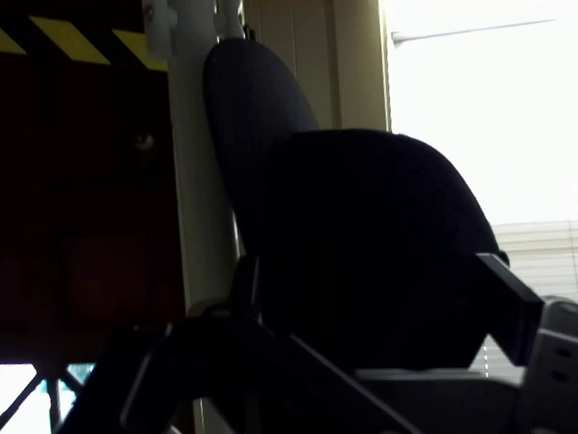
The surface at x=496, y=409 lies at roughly 8.6cm from the camera.
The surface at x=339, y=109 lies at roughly 103.6cm from the camera.
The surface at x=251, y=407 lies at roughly 10.0cm from the camera.
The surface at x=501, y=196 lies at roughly 101.2cm from the camera.
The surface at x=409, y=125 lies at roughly 104.1cm from the camera.
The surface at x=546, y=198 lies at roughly 99.8cm from the camera.
